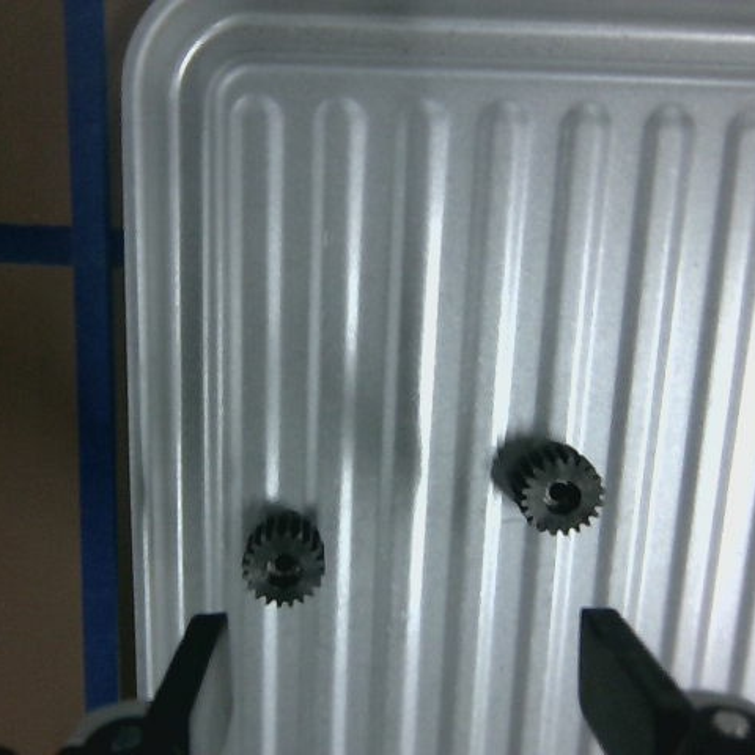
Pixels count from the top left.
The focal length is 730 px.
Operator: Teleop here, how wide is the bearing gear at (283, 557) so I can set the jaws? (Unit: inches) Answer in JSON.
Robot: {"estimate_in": 0.9}
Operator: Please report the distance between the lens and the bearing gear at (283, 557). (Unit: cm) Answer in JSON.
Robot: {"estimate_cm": 19.5}
